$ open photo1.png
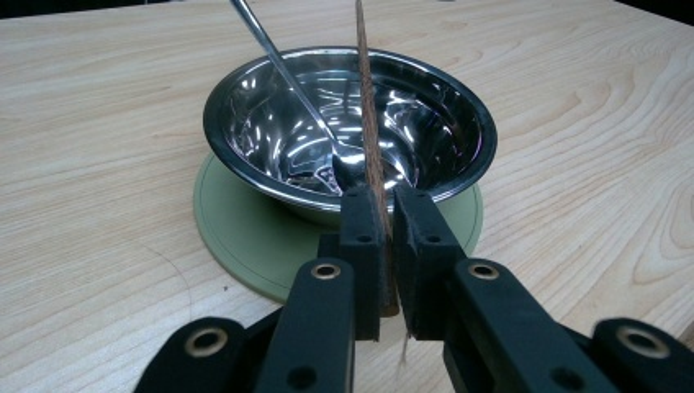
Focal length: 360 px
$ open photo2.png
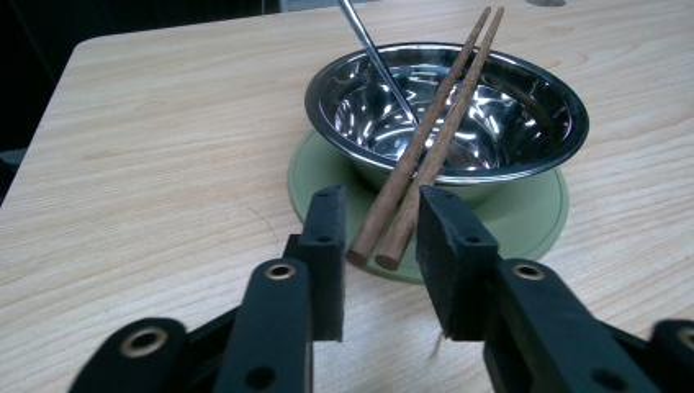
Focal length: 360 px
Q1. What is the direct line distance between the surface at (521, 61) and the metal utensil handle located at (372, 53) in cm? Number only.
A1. 8.8

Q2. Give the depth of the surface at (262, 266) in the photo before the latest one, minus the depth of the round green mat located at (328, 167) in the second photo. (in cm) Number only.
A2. -5.2

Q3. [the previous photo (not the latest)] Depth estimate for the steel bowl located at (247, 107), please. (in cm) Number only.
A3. 18.7

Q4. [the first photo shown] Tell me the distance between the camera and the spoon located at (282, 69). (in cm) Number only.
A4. 19.9

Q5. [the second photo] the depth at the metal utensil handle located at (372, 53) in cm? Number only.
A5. 21.9

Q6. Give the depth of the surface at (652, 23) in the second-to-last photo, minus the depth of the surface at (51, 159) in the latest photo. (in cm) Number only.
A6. 22.9

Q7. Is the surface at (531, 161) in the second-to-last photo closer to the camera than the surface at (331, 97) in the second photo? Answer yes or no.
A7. no

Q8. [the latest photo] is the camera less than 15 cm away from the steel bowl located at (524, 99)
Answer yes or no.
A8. no

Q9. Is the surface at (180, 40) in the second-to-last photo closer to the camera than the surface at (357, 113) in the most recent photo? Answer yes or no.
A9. no

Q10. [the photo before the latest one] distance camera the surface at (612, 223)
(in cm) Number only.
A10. 20.4

